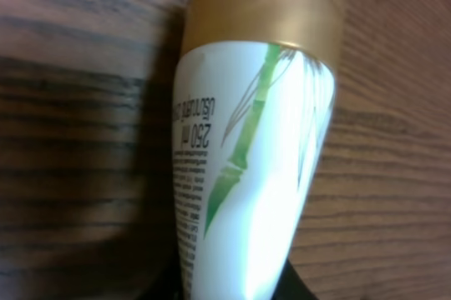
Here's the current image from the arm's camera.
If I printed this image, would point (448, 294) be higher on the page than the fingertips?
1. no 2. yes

1

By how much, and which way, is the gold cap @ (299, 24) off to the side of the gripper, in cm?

1.7 cm to the right

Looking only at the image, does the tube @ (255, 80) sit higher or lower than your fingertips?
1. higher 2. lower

1

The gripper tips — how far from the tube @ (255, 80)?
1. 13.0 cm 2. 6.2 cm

2

